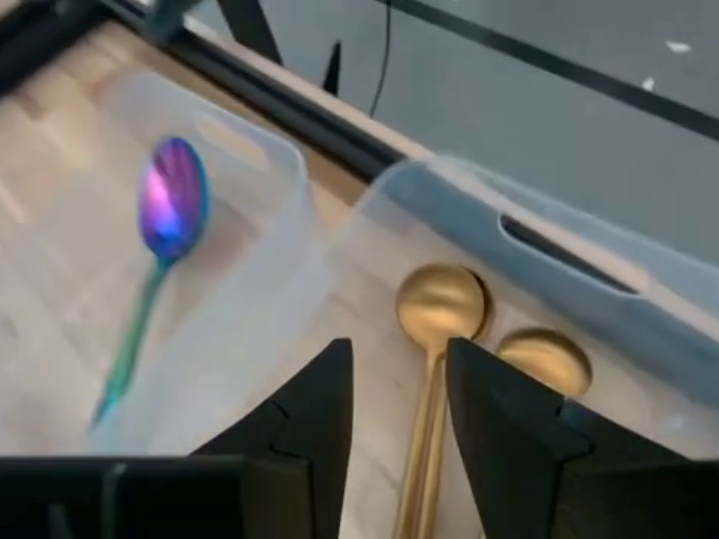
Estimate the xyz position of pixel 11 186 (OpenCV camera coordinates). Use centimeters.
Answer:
(-24.8, -5.9, 34.4)

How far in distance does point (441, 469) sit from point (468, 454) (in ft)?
0.41

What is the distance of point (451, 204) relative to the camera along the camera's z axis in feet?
0.71

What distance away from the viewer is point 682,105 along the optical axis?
4.277ft

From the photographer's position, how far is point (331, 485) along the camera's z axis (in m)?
0.07

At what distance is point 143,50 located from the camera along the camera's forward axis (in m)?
0.39

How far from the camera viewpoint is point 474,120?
139.4 centimetres

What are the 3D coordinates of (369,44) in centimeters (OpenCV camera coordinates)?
(3.3, -76.0, 164.2)

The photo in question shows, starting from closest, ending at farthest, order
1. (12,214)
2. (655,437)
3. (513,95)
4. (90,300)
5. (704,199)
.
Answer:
(655,437) → (90,300) → (12,214) → (704,199) → (513,95)

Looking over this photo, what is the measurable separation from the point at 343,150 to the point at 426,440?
0.17 meters

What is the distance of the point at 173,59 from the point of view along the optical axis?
379mm

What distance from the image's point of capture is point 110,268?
0.957ft

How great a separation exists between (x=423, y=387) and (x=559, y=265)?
3.15 inches

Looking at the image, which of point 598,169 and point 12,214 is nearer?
point 12,214

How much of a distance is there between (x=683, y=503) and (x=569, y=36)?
5.680ft

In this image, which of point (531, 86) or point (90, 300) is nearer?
point (90, 300)

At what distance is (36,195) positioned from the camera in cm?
33.5

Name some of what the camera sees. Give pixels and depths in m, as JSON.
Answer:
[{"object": "iridescent spoon", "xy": [170, 195], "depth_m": 0.248}]
